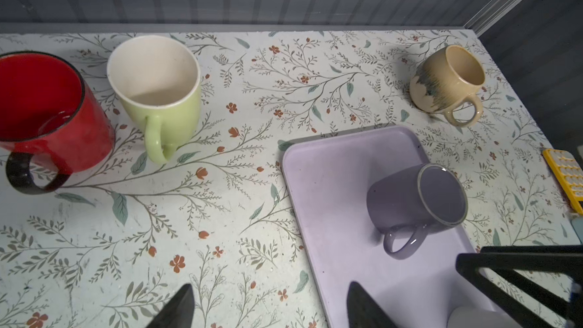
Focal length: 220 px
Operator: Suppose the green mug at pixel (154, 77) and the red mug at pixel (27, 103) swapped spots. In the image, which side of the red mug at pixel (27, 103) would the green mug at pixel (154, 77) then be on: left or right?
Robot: left
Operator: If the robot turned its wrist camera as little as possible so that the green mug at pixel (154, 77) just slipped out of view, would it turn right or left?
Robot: right
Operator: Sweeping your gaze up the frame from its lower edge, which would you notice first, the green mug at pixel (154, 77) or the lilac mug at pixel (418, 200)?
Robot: the lilac mug
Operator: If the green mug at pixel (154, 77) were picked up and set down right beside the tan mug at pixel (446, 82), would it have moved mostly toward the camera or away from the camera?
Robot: away from the camera
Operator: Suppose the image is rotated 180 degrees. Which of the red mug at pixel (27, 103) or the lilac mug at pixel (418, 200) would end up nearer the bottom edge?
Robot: the red mug
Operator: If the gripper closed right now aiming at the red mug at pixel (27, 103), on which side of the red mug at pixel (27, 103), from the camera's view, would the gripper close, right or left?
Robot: right
